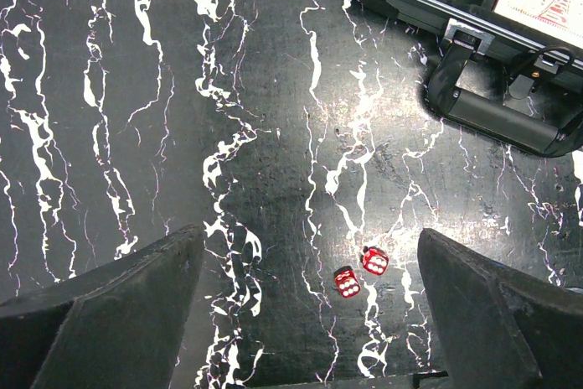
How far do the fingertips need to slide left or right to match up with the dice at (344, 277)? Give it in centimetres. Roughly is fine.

Right by 3 centimetres

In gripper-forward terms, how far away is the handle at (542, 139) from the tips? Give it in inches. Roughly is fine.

5 inches

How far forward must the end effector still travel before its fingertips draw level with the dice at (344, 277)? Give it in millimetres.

60 millimetres

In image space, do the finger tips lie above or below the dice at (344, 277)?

Above

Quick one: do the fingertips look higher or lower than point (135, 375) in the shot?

Higher

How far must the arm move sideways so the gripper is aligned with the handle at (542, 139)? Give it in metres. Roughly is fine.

Right by 0.19 metres

